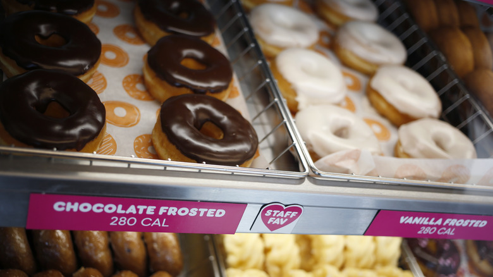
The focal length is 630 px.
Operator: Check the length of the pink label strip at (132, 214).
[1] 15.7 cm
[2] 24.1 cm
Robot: 1
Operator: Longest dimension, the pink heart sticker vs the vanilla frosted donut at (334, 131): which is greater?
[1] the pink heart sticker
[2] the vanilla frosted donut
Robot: 2
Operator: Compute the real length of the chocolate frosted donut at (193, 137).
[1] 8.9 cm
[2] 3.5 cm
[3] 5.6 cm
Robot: 1
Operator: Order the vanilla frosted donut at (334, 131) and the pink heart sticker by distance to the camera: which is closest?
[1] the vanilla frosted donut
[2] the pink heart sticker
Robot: 2
